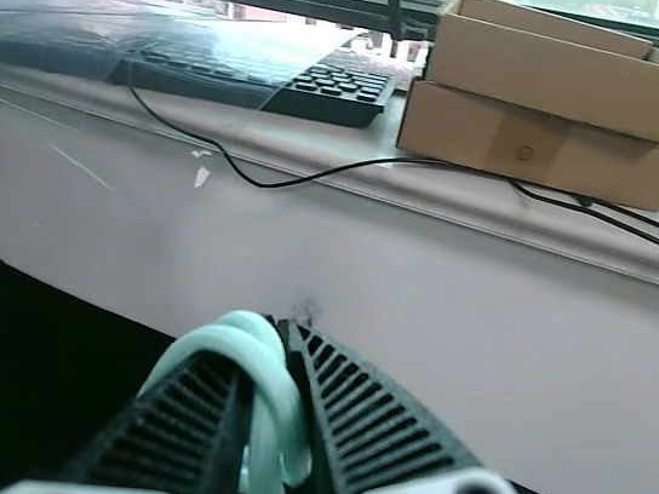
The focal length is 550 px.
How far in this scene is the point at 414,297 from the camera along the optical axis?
0.447 meters

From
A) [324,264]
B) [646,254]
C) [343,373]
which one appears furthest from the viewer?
[324,264]

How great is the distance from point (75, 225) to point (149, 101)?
0.580ft

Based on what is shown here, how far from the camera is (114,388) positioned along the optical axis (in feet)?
1.760

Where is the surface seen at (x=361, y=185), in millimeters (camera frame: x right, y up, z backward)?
(23, 44, -394)

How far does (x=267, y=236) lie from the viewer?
464 millimetres

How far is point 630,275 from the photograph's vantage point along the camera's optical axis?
14.67 inches

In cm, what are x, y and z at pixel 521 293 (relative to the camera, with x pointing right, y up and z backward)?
(14.2, -3.4, -41.5)

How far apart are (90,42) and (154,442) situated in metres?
0.434

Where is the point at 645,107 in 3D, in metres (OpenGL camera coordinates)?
(0.186, 0.083, -0.332)

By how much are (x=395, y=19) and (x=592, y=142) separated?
0.364 metres

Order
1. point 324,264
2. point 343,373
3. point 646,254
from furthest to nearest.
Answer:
1. point 324,264
2. point 646,254
3. point 343,373

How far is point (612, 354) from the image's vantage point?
0.415m

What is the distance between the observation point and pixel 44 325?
1.880ft

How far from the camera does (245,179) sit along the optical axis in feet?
1.378

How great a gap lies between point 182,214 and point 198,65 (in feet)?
0.421

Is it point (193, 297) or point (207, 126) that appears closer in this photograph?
point (207, 126)

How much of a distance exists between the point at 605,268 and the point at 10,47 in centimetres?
47.9

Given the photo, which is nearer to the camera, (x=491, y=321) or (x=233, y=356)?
(x=233, y=356)

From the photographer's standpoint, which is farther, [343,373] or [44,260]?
[44,260]

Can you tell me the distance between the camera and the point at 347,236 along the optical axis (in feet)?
1.438

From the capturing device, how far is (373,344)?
0.484 meters

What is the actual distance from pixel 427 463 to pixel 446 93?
0.987 feet
